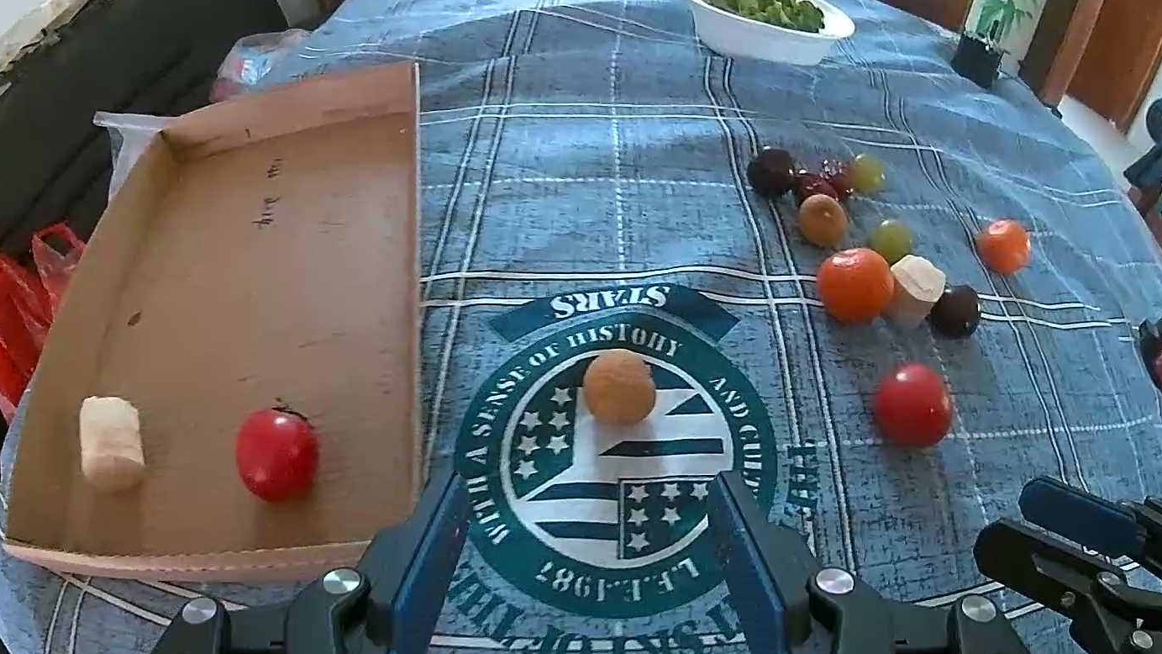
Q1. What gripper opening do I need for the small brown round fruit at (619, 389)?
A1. Around 1.0 in

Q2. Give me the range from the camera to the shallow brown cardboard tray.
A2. Around 8.8 in

